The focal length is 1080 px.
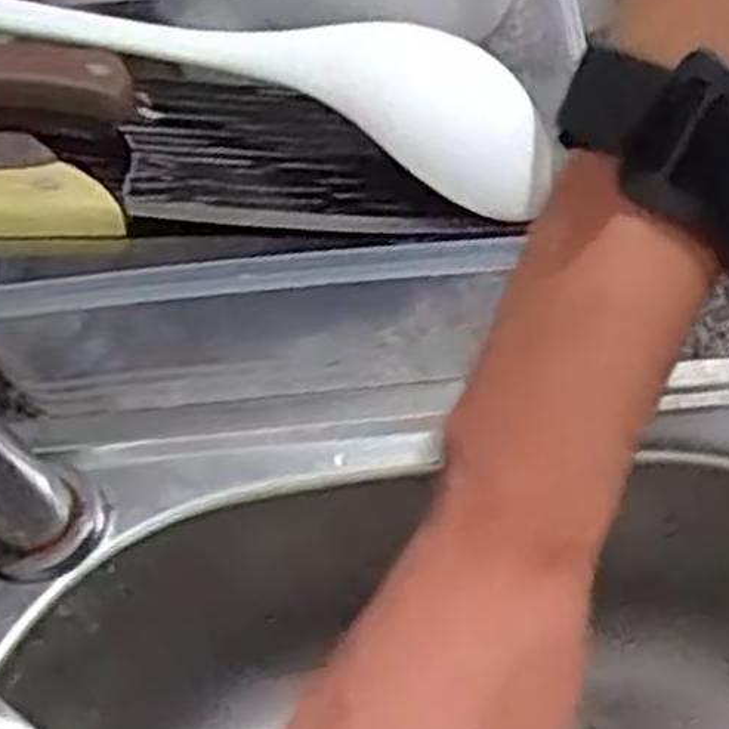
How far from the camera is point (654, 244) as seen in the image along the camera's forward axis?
24.5 cm

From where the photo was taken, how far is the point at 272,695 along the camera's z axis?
0.442 meters

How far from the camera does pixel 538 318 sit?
256 mm

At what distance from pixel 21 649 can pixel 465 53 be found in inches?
9.78

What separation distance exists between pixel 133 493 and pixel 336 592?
0.305 ft

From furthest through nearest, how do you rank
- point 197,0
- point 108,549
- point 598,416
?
point 197,0, point 108,549, point 598,416

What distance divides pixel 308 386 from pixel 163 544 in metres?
0.072

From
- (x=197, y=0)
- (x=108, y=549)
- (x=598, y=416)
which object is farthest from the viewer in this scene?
(x=197, y=0)

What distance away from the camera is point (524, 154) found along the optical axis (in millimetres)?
395

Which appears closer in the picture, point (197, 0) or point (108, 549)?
point (108, 549)

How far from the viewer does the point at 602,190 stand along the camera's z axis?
0.827ft

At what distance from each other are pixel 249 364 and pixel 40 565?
9.4 centimetres

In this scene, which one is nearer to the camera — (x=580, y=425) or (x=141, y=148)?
(x=580, y=425)

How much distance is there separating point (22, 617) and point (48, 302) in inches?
3.84

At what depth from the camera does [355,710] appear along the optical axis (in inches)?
10.17

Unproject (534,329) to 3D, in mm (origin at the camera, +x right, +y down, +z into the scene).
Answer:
(41, -8, 257)

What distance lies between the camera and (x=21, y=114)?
0.377 meters

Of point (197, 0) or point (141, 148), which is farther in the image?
point (197, 0)

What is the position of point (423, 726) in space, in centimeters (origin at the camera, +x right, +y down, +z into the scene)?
(1.4, 8.7, 25.3)

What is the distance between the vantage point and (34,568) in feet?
1.164

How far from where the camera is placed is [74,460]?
1.241 ft

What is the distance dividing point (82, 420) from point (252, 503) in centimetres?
6.5

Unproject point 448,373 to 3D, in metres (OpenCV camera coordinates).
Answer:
(0.030, 0.004, 0.374)
